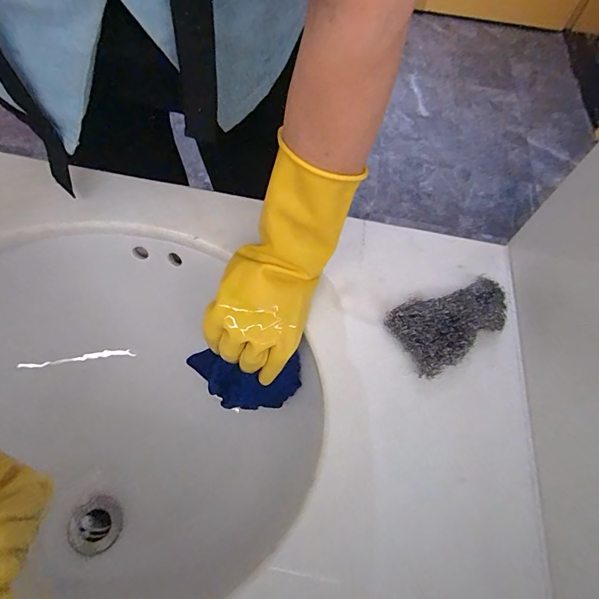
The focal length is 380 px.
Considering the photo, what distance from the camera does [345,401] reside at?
356 mm

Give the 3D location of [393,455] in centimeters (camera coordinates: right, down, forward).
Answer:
(8.3, 13.9, 33.5)

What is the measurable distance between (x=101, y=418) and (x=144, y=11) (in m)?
0.43

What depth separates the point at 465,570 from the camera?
0.29 meters

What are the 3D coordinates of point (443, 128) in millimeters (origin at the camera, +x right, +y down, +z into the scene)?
(524, -624, 1371)

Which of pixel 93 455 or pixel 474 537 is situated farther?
pixel 93 455

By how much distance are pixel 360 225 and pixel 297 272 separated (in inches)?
5.32

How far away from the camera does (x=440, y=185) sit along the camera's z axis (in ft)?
4.19

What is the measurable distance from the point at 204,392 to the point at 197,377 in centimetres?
2.2

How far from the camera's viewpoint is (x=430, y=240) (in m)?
0.45

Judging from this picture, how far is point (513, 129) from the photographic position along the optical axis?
4.689 ft

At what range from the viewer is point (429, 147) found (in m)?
1.35

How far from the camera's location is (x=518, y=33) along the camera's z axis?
161.7 centimetres

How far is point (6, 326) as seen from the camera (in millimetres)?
438

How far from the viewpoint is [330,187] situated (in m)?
0.29

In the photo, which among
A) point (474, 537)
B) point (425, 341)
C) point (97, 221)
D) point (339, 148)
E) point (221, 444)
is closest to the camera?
point (339, 148)

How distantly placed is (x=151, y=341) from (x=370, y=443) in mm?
307

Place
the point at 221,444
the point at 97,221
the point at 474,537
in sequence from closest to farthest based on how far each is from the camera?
1. the point at 474,537
2. the point at 97,221
3. the point at 221,444

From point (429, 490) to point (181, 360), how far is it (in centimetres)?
32.8

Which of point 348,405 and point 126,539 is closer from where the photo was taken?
point 348,405

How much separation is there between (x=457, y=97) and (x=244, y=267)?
4.842ft

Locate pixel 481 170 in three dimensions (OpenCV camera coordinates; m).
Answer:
(0.625, -0.444, 1.294)

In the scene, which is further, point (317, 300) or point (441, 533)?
point (317, 300)
